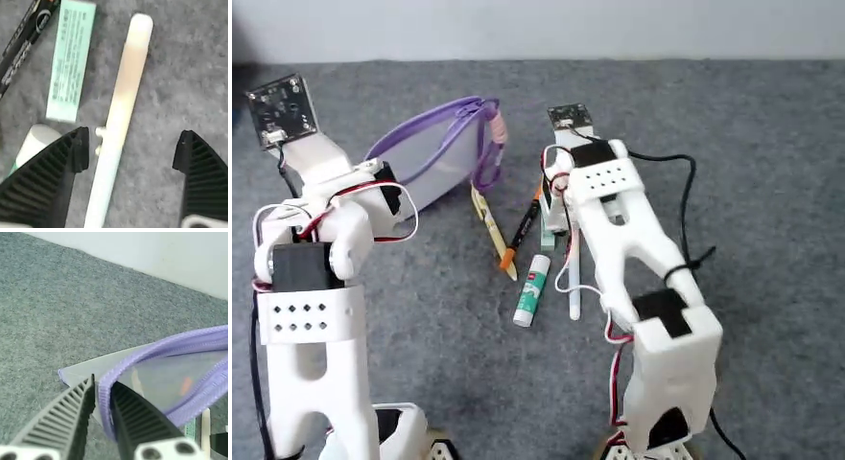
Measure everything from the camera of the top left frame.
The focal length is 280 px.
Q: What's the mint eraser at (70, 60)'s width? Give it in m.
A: 0.016m
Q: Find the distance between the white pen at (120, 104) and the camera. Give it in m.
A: 0.148m
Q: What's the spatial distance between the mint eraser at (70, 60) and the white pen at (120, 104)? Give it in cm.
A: 3.4cm
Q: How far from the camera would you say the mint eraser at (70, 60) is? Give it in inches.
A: 5.5in
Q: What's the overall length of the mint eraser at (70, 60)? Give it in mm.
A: 61mm
